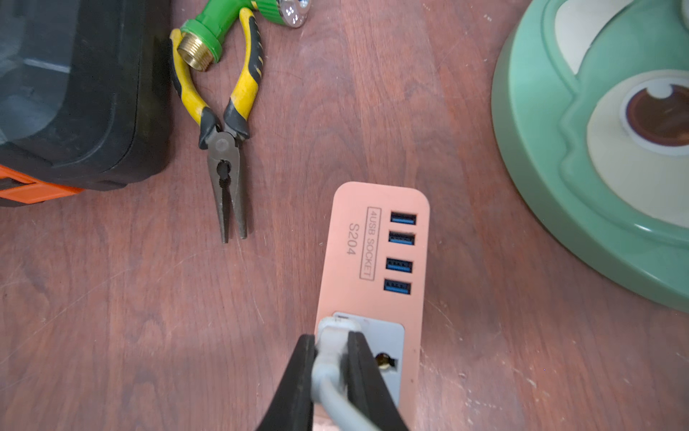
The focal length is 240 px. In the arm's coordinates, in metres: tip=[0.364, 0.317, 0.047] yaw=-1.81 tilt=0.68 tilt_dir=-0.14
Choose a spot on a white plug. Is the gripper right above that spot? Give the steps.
White plug: pixel (330, 358)
Going straight down, the gripper lands at: (336, 350)
Gap right in the image ≈ 0.000 m
Gap up in the image ≈ 0.003 m
Image right, in the arm's axes = (cos(yaw), sin(yaw)) = (cos(-1.81), sin(-1.81)) = (-0.237, -0.972)
Image up, in the arm's axes = (-sin(yaw), cos(yaw)) = (0.972, -0.237)
Move = gap right · image right + gap up · image up = 0.000 · (-0.237, -0.972) + 0.003 · (0.972, -0.237) = (0.003, -0.001) m
Target = tip + move = (0.364, 0.317) + (0.003, -0.001) = (0.367, 0.316) m
Length of the move = √(0.003² + (-0.001)²) = 0.003 m
Lined up (within 0.02 m)? 0.003 < 0.02, so yes
